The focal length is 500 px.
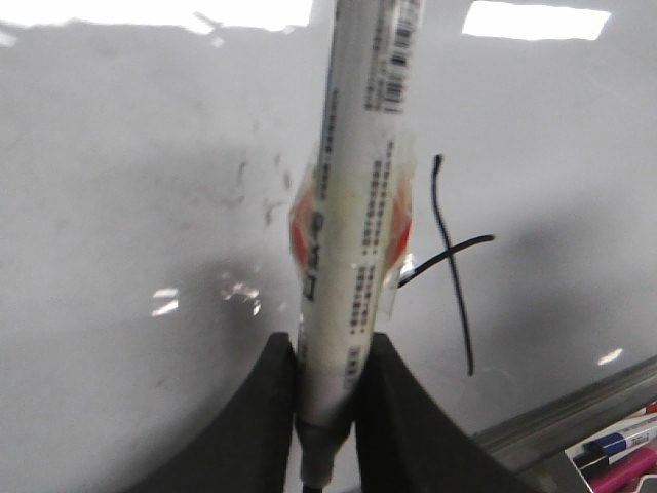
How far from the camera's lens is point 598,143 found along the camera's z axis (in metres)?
0.247

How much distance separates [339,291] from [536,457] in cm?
15.8

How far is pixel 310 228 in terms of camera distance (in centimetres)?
10.2

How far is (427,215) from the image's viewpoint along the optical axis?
0.617 feet

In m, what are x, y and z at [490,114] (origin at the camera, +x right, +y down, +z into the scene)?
(0.066, -0.046, 0.208)

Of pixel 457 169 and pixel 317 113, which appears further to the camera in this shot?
pixel 457 169

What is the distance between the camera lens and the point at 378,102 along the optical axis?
0.296 feet

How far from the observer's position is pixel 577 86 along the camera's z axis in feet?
0.788

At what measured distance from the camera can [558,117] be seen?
9.13 inches

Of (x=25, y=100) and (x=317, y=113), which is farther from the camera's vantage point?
(x=317, y=113)

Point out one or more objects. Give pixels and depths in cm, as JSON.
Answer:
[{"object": "marker", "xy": [360, 205], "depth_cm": 9.5}]

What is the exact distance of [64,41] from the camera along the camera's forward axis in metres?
0.129

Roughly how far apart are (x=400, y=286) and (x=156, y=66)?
105 mm

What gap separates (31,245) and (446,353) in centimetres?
14.0

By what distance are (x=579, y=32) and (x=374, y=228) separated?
0.206 metres

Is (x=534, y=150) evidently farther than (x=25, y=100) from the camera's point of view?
Yes

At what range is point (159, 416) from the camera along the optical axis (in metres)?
0.136

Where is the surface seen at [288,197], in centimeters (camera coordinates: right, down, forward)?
(-1.3, -0.9, 15.9)
